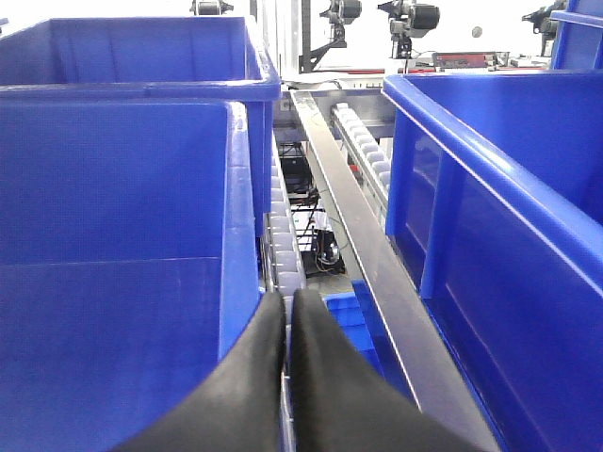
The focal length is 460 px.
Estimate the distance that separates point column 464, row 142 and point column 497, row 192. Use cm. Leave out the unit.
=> 5.0
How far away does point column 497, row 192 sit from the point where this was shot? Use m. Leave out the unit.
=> 0.249
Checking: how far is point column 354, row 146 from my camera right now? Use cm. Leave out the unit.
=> 79.1
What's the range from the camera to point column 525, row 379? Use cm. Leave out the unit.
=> 27.0
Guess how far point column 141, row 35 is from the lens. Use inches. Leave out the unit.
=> 31.6
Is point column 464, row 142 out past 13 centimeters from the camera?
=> yes
